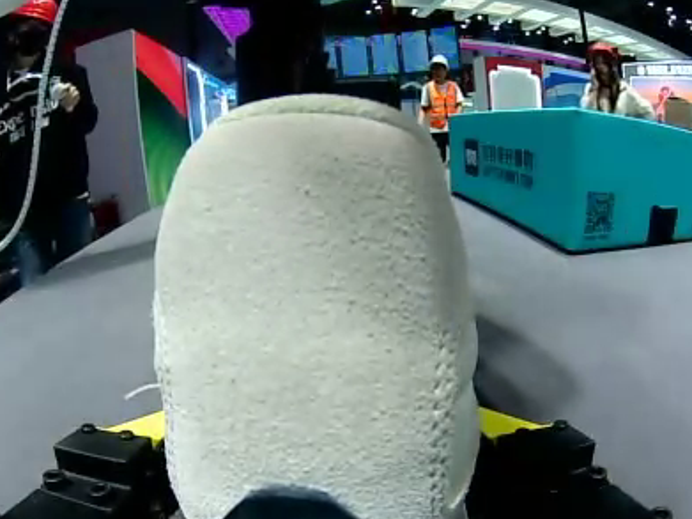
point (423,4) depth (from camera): 580.3 cm.
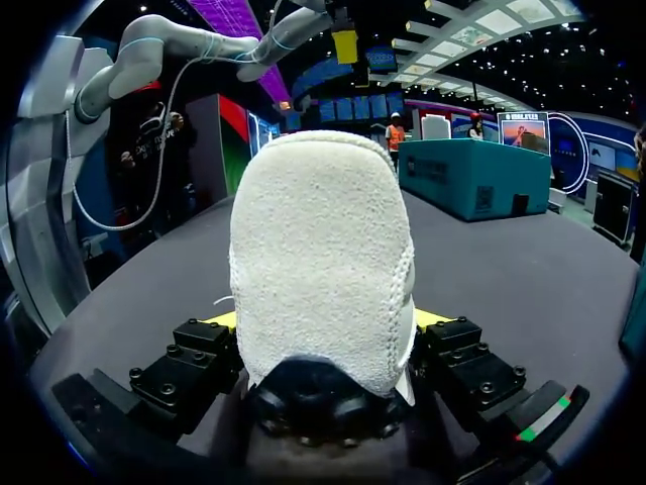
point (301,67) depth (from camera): 509.1 cm.
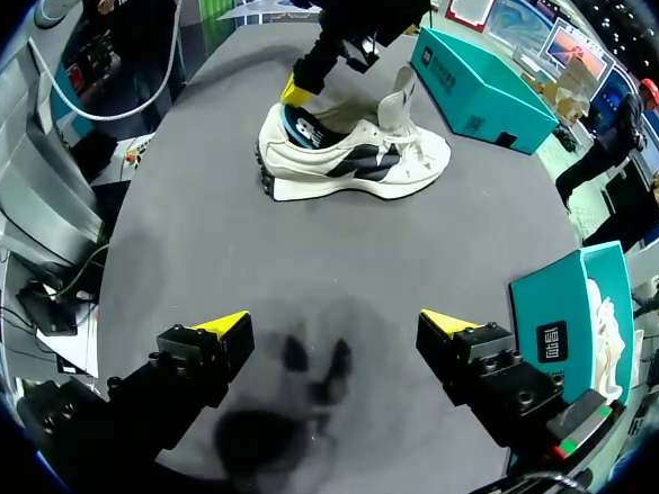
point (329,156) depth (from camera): 25.2 cm.
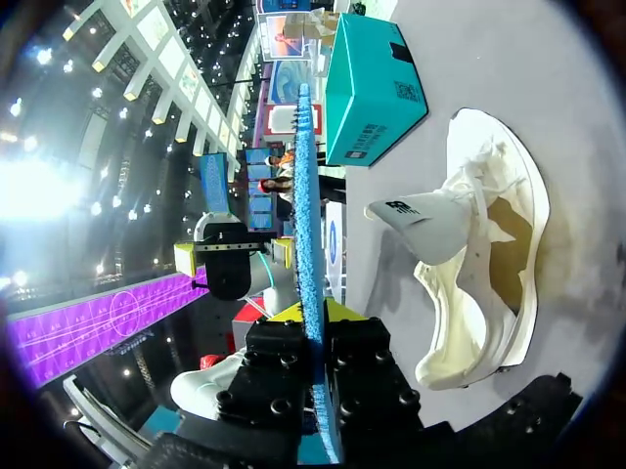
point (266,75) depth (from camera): 698.5 cm.
